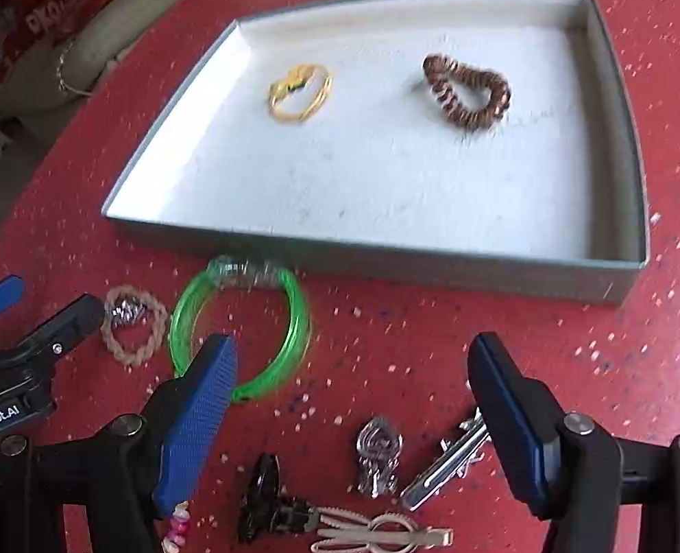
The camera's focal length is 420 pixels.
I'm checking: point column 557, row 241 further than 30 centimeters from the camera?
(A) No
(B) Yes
A
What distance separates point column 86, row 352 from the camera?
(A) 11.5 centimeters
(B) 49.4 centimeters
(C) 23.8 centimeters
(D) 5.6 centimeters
C
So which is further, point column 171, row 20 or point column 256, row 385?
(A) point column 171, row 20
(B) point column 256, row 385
A
